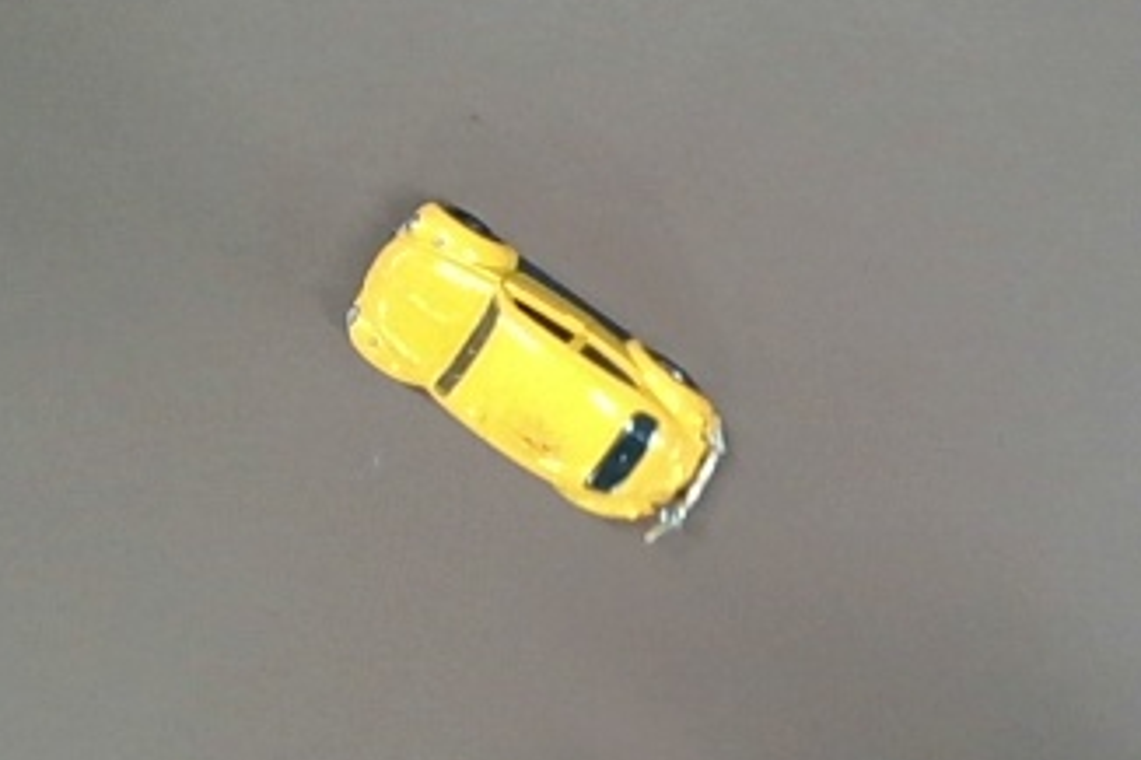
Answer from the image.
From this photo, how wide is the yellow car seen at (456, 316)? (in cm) 4.7 cm or so.
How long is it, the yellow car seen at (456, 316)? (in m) It comes to about 0.108 m.
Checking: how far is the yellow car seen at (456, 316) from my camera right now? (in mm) About 359 mm from the camera.
